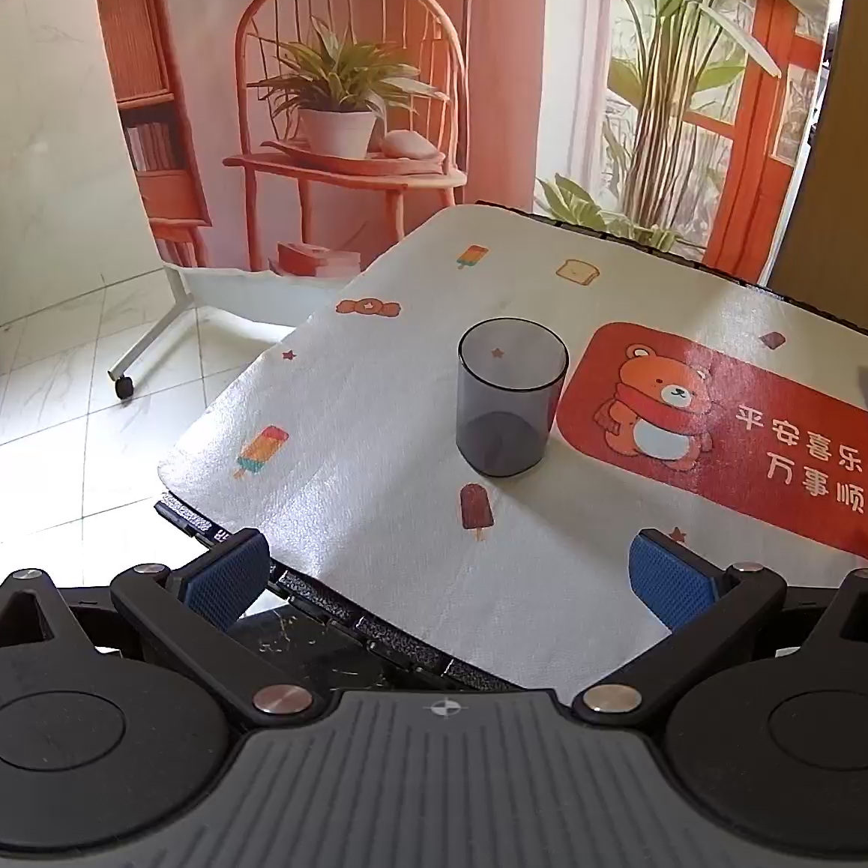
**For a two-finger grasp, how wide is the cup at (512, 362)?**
~2.5 in

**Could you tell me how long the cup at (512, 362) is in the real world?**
~4.3 in

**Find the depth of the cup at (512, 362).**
~14.1 in

